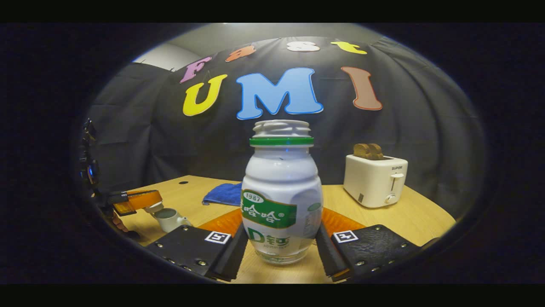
quick q: the toaster seen at (375, 179) under 14cm from the cam?
No
Ranking point (230, 152) and point (362, 182) by distance from the camera, which comes out farther?
Point (230, 152), by depth.
In terms of distance to the camera, which is greater: point (346, 137) or point (188, 209)?
Point (346, 137) lies farther out.
Depth of point (222, 205) from the viewer (centimetres)?
Somewhere near 35.6cm.
Compute the depth of point (337, 184) in camera coordinates. (in centimetres)
Somewhere near 48.8cm.
I want to know how far point (208, 90) is from the camera. (in centimetres)
It's roughly 51.8cm from the lens.
